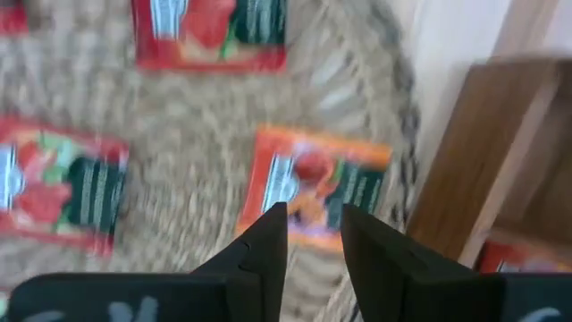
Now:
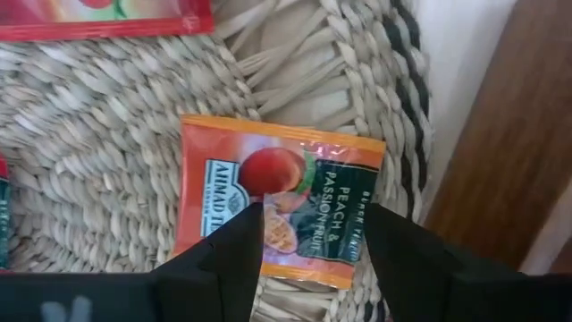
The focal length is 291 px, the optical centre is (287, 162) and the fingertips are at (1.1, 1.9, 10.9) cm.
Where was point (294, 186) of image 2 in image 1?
[329, 178]
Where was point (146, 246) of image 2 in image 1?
[213, 221]
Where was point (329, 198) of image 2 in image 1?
[352, 186]
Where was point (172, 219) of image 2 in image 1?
[238, 200]
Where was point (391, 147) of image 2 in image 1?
[394, 153]
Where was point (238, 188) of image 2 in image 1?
[291, 177]
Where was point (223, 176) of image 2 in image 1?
[282, 169]
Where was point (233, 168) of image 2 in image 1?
[289, 164]
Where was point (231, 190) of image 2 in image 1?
[286, 179]
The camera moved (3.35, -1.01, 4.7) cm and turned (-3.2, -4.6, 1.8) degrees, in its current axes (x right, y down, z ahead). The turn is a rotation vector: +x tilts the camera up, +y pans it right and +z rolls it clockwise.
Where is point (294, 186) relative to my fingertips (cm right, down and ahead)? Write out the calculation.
Same point in image 1: (329, 178)
Lens distortion: small
Corrected for the turn = (329, 178) rotated by (3.2, 4.6, -1.8) degrees = (353, 160)
Shift in x = 353 − 294 = 59 px
Pixels from centre = 353 − 287 = 66 px
Depth = (focal length × move right − pixels from centre × move ahead) ÷ shift = (291 × 3.35 − 66 × 4.7) ÷ 59 = (974.85 − 310.2) ÷ 59 = 664.65 ÷ 59 = 11.3 cm
Right of the camera = (x − centre x) × depth ÷ focal length = (294 − 287) × 11.3 ÷ 291 = 0.3 cm
Down from the camera = (y − centre y) × depth ÷ focal length = (186 − 162) × 11.3 ÷ 291 = 0.9 cm
Offset = (right, down, depth) − fingertips = (0.3, 0.9, 11.3) − (1.1, 1.9, 10.9) = (-0.8, -1.0, 0.4) cm
Between the fingers? maybe
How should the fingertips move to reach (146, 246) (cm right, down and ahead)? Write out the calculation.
Same point in image 1: (213, 221)
Lens distortion: small
Corrected for the turn = (213, 221) rotated by (3.2, 4.6, -1.8) degrees = (240, 205)
Shift in x = 240 − 146 = 94 px
Pixels from centre = 240 − 287 = -47 px
Depth = (focal length × move right − pixels from centre × move ahead) ÷ shift = (291 × 3.35 − (-47) × 4.7) ÷ 94 = (974.85 − (-220.9)) ÷ 94 = 1195.75 ÷ 94 = 12.7 cm
Right of the camera = (x − centre x) × depth ÷ focal length = (146 − 287) × 12.7 ÷ 291 = -6.2 cm
Down from the camera = (y − centre y) × depth ÷ focal length = (246 − 162) × 12.7 ÷ 291 = 3.7 cm
Offset = (right, down, depth) − fingertips = (-6.2, 3.7, 12.7) − (1.1, 1.9, 10.9) = (-7.3, 1.8, 1.8) cm
Between the fingers? no
